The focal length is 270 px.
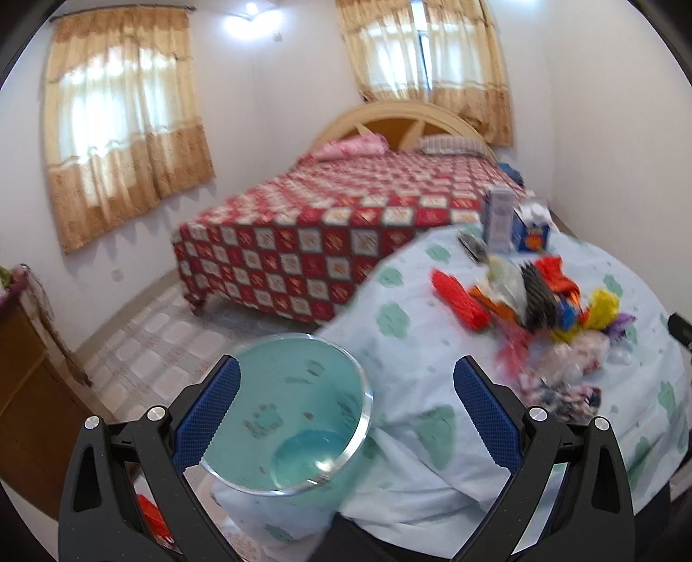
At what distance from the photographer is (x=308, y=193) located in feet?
3.834

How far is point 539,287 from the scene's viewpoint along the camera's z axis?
0.866 ft

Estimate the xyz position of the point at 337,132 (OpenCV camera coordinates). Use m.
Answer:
(-0.100, -1.599, 2.488)

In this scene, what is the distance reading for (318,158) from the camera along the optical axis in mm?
2245

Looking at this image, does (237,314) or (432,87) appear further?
(432,87)

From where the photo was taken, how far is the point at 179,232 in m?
1.164

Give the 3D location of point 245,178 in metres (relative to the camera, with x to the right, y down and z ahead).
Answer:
(-1.095, -1.153, 2.596)

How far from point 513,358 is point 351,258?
2.141ft

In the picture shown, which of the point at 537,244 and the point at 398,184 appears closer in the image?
the point at 537,244

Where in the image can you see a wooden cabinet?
(22, 389)

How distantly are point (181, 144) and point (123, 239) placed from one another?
3.085ft

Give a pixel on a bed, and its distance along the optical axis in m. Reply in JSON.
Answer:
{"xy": [346, 229], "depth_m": 0.806}

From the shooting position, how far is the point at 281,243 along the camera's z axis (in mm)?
938

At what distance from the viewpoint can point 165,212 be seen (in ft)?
5.866

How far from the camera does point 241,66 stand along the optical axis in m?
2.083

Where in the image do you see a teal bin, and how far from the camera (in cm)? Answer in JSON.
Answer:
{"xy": [286, 415], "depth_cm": 42.2}

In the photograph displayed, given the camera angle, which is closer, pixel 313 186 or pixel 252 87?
pixel 313 186

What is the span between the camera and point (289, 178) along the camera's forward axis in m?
1.697

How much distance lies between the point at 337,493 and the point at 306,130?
3.110 meters

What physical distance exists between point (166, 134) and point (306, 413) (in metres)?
2.322
